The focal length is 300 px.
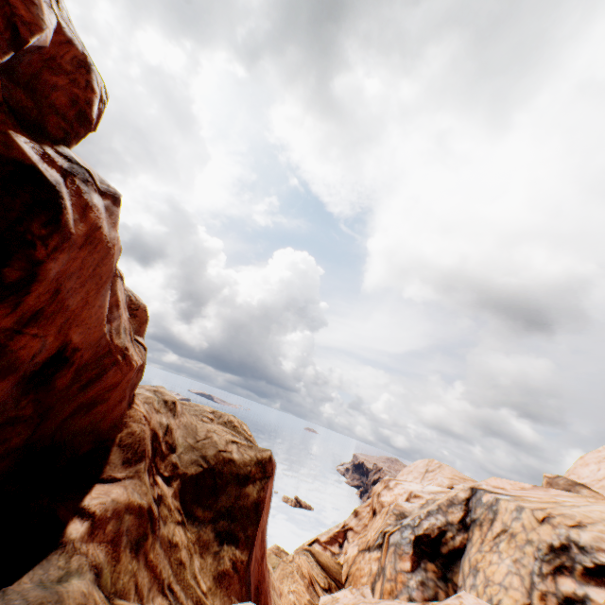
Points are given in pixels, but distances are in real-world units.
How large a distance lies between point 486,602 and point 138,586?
18204 millimetres

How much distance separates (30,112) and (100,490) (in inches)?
280

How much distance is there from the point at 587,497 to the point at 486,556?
28.7 feet

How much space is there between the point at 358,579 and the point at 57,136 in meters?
34.0

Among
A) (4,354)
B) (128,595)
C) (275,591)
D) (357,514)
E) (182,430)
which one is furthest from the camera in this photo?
(357,514)

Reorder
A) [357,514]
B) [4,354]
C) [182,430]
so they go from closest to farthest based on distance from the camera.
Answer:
[4,354], [182,430], [357,514]

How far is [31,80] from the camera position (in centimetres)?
477

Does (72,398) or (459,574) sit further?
(459,574)

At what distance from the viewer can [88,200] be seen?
5395 millimetres

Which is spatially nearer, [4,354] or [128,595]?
[4,354]

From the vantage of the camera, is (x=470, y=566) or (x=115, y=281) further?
(x=470, y=566)

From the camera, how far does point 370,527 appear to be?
33469 mm

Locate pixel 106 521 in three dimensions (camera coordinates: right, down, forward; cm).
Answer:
(-384, 429, 593)

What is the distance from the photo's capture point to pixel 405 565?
2048 cm

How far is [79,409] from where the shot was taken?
7.00m

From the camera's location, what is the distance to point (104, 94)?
7363 millimetres

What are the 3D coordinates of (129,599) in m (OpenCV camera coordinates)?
(-3.29, 5.66, 5.76)

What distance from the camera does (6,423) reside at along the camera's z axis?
17.9 ft

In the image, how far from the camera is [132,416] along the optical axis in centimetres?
897

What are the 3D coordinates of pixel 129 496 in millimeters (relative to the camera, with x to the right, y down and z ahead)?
(-3834, 4317, 6723)

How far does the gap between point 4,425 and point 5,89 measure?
18.0ft

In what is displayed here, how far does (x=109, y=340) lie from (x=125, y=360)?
870mm

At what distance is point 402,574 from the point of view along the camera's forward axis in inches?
789
